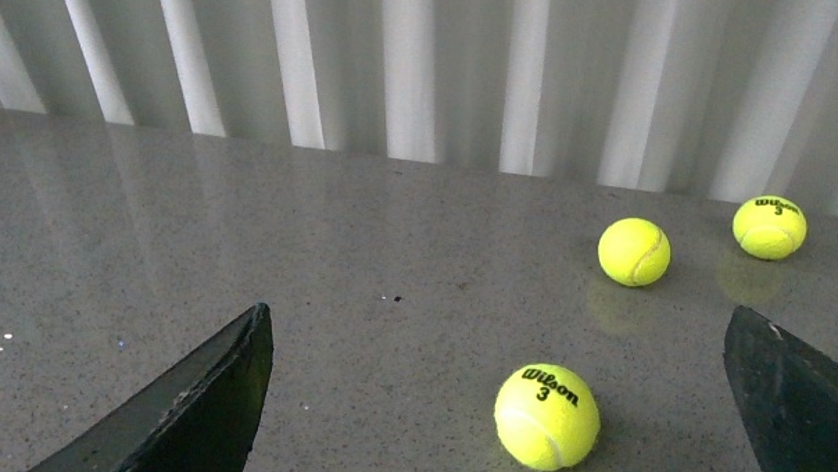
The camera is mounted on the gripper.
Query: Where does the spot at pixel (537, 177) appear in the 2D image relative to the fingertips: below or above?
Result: The spot at pixel (537, 177) appears above the fingertips in the 2D image.
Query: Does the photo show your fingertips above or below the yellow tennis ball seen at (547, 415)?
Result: In the photo, the fingertips are above the yellow tennis ball seen at (547, 415).
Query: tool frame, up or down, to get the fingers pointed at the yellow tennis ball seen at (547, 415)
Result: The gripper should go down.
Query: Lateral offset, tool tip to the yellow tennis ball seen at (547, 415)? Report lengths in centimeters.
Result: Roughly 5.6 cm to the right.
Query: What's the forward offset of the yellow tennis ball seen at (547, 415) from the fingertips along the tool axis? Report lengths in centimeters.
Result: 15.7 cm forward.
